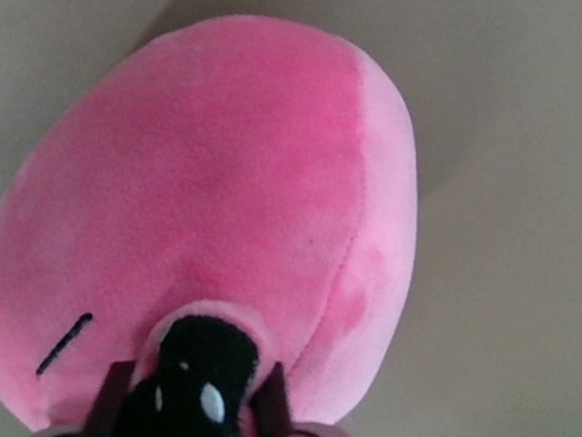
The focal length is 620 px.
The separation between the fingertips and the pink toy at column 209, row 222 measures 4.7 cm.
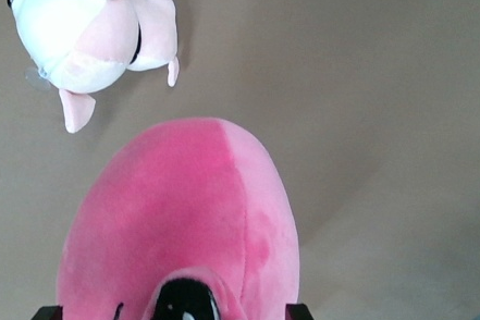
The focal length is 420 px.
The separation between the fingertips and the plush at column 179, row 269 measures 1.8 cm.
